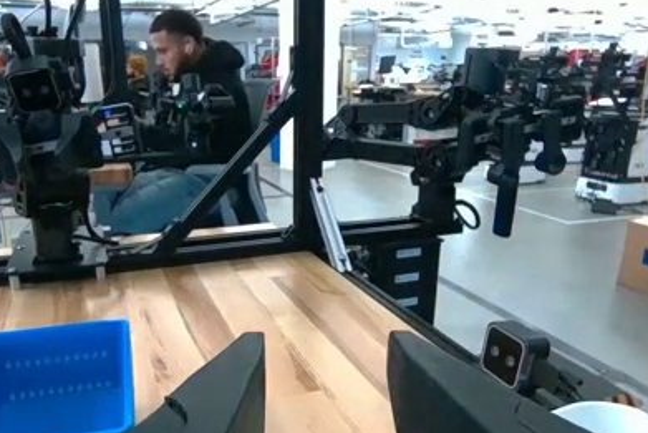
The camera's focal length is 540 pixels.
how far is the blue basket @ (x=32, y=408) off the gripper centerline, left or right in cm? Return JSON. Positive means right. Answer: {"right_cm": -20.3}
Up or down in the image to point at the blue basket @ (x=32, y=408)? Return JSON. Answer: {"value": "down"}
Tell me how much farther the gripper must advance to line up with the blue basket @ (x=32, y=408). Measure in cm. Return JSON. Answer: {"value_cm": 24.8}
